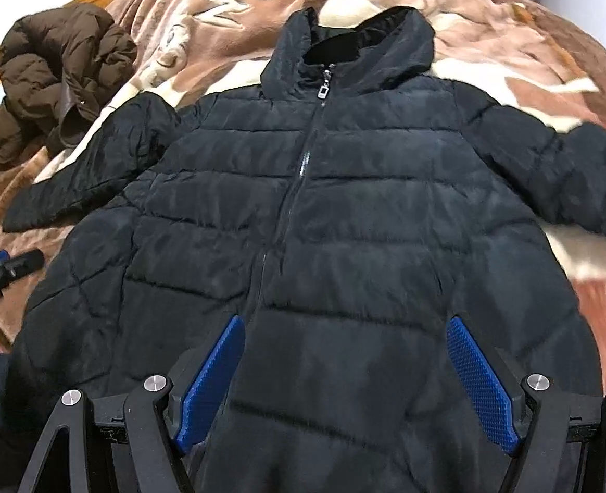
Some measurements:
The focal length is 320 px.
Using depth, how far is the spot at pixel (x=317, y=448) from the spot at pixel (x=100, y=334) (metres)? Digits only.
0.207
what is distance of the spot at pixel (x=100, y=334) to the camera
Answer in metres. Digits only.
0.238
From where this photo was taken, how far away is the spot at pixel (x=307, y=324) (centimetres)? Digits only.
21.1
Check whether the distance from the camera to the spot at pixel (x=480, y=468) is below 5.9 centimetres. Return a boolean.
false
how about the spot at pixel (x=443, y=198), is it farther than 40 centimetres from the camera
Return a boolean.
false
